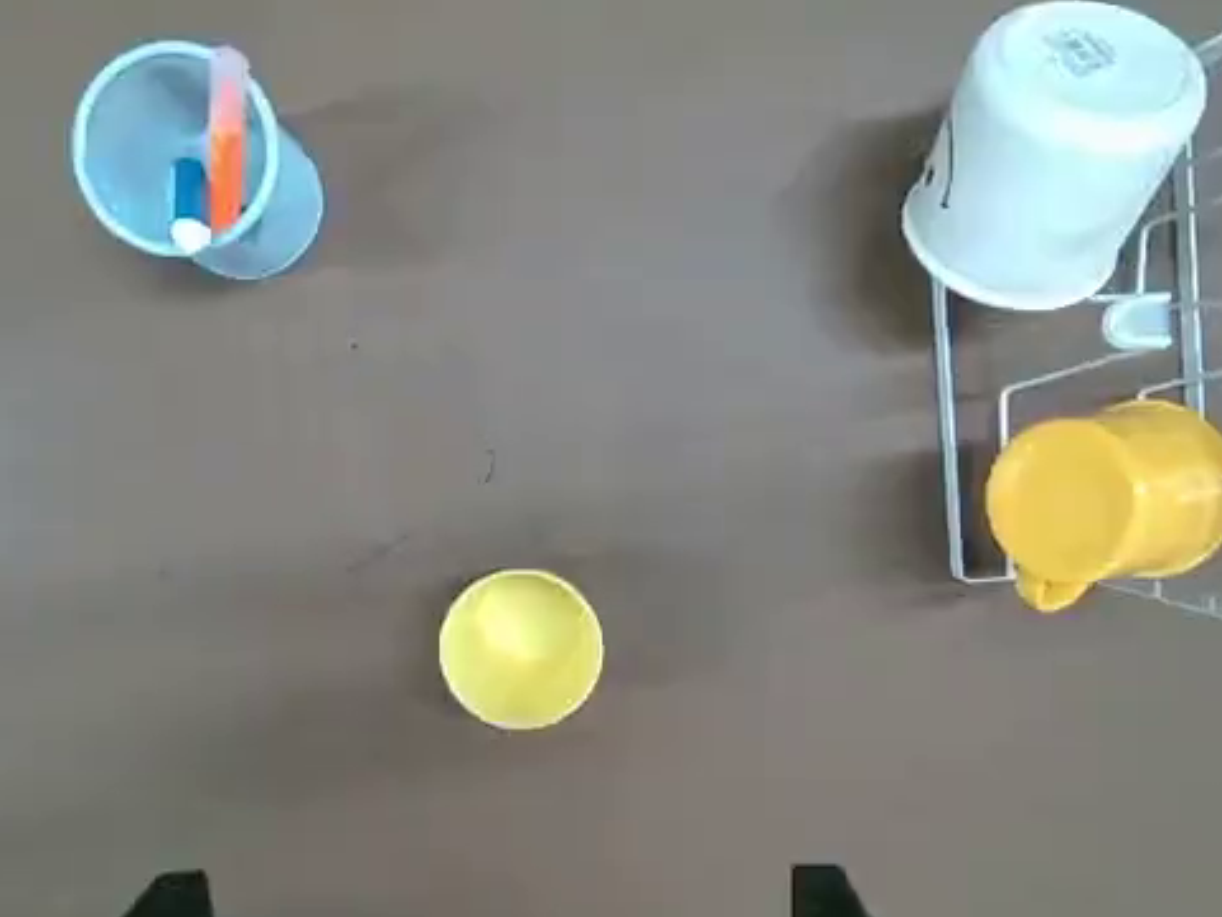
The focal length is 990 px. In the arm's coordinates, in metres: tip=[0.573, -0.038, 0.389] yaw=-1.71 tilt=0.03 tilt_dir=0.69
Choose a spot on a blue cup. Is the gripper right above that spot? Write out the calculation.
Blue cup: pixel (141, 115)
Where the gripper would land: (565, 580)
Error right in the image ≈ -0.192 m
Error up in the image ≈ 0.217 m
Image right, in the arm's axes = (cos(yaw), sin(yaw)) = (cos(-1.71), sin(-1.71)) = (-0.139, -0.990)
Image up, in the arm's axes = (-sin(yaw), cos(yaw)) = (0.990, -0.139)
Move = error right · image right + error up · image up = -0.192 · (-0.139, -0.990) + 0.217 · (0.990, -0.139) = (0.242, 0.160) m
Goal = tip + move = (0.573, -0.038) + (0.242, 0.160) = (0.815, 0.122) m
Length of the move = √(0.242² + 0.160²) = 0.290 m
Lined up (within 0.02 m)? 0.290 ≥ 0.02, so no
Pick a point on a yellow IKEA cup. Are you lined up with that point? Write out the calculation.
Yellow IKEA cup: pixel (1124, 491)
Where the gripper would land: (565, 580)
Error right in the image ≈ 0.213 m
Error up in the image ≈ 0.045 m
Image right, in the arm's axes = (cos(yaw), sin(yaw)) = (cos(-1.71), sin(-1.71)) = (-0.139, -0.990)
Image up, in the arm's axes = (-sin(yaw), cos(yaw)) = (0.990, -0.139)
Move = error right · image right + error up · image up = 0.213 · (-0.139, -0.990) + 0.045 · (0.990, -0.139) = (0.015, -0.217) m
Goal = tip + move = (0.573, -0.038) + (0.015, -0.217) = (0.588, -0.255) m
Length of the move = √(0.015² + (-0.217)²) = 0.218 m
Lined up (within 0.02 m)? 0.218 ≥ 0.02, so no
